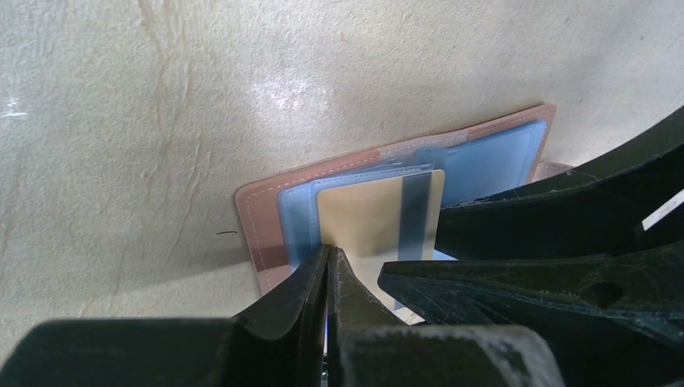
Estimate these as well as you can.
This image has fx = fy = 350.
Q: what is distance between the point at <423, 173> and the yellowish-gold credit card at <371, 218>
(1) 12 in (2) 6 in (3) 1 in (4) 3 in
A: 3
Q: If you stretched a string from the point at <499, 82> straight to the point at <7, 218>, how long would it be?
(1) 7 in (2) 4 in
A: 1
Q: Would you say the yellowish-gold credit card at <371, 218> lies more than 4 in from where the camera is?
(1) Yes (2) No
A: 1
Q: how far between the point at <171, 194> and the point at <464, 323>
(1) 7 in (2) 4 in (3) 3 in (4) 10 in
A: 2
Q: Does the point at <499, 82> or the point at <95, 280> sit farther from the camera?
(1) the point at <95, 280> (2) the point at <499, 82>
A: 2
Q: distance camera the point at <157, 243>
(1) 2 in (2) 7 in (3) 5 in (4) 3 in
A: 3
